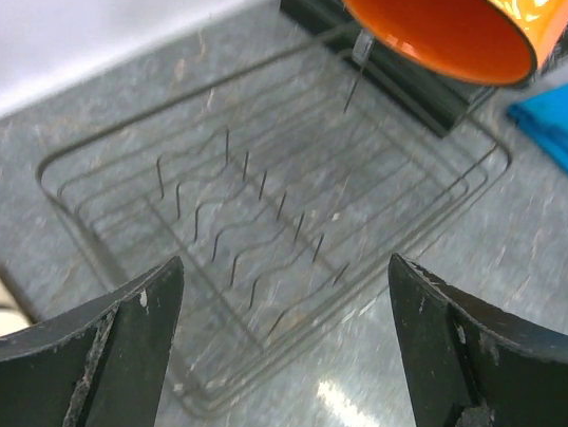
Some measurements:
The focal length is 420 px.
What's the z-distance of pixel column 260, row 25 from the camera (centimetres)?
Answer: around 64.4 centimetres
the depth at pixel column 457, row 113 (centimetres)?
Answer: around 54.2 centimetres
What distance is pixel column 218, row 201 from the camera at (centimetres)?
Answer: around 47.6 centimetres
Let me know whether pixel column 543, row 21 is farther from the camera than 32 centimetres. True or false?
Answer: false
